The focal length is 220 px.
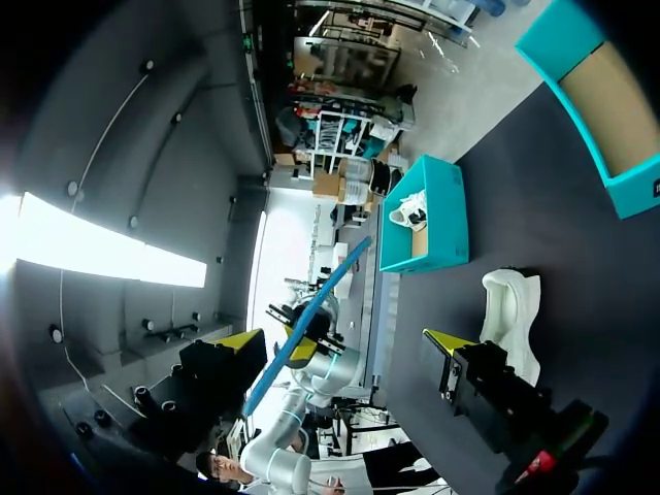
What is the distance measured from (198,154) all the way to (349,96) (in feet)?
8.570

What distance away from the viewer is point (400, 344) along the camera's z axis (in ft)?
2.812

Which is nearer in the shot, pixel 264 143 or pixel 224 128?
pixel 224 128

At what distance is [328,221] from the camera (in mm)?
4795

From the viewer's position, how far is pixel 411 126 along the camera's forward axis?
8.857ft

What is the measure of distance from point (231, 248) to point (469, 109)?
5107 mm

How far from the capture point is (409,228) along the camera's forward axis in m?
0.886

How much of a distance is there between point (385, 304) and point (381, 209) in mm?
663

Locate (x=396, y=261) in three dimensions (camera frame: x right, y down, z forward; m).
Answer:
(0.209, 0.030, 0.855)

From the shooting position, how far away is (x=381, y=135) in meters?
3.148

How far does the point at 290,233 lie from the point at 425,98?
12.708ft

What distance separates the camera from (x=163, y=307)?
231.9 centimetres

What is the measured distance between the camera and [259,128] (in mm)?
3630

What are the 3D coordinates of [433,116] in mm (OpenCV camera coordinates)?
(1087, -1683, 2090)

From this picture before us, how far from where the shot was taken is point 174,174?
2.302m

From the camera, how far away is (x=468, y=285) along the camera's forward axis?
0.502m

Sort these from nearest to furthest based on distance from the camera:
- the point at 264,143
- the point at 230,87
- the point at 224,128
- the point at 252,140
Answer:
the point at 230,87 < the point at 224,128 < the point at 252,140 < the point at 264,143

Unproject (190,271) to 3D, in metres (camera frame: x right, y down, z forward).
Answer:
(-1.621, 0.187, 1.856)

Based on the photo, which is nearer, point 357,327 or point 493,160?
point 493,160

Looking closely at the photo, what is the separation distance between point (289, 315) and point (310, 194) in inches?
197.06

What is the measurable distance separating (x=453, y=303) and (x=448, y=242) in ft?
0.615

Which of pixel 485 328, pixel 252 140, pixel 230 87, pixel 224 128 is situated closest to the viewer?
pixel 485 328
